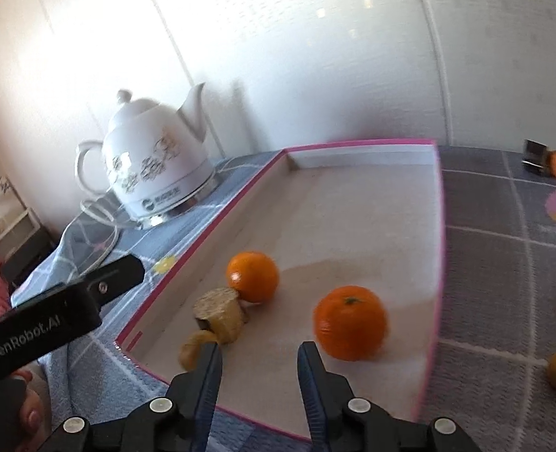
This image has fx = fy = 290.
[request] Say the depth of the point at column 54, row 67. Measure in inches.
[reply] 22.9 inches
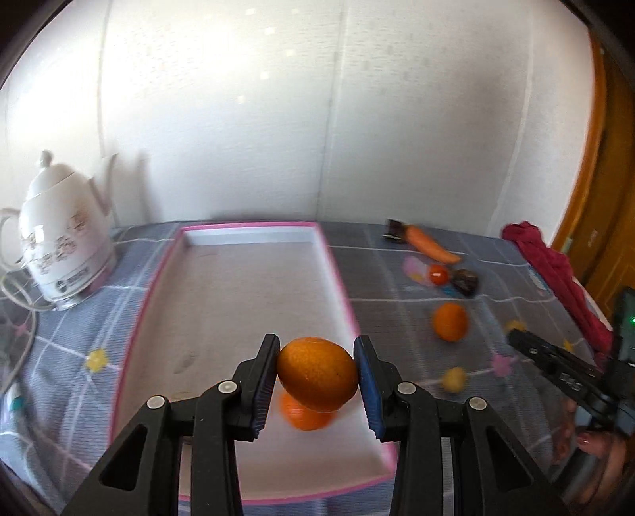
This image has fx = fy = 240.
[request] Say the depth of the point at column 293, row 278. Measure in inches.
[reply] 10.8 inches
